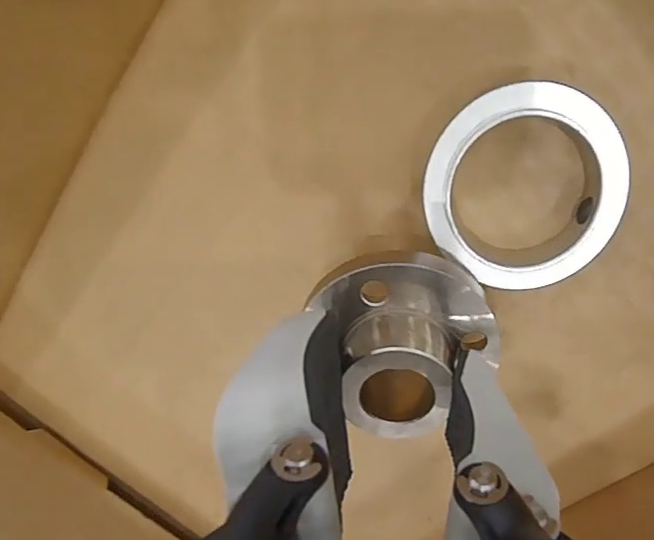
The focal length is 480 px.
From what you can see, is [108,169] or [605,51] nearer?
[605,51]

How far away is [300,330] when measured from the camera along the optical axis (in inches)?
4.37

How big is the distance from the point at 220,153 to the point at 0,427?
5.99 inches

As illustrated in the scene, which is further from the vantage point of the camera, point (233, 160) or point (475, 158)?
point (233, 160)

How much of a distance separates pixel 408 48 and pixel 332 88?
2.2 cm

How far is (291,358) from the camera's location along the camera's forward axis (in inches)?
3.94

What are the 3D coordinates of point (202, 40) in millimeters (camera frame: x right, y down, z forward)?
(-32, -59, 141)

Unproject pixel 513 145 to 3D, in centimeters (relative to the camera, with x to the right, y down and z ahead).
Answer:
(4.8, -3.2, 12.5)

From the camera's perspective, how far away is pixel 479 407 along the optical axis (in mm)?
98

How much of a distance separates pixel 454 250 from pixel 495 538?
2.87 inches

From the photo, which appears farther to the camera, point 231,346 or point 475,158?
point 231,346

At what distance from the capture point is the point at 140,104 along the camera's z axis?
0.496 feet

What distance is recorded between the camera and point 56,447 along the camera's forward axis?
0.207 meters

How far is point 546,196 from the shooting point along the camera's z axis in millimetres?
126

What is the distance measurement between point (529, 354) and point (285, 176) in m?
0.090

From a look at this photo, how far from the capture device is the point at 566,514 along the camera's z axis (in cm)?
15.3

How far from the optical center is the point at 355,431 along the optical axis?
0.167 metres

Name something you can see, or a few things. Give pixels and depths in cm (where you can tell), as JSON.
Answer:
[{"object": "flanged bushing", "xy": [408, 298], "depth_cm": 12.5}, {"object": "ring", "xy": [526, 184]}]
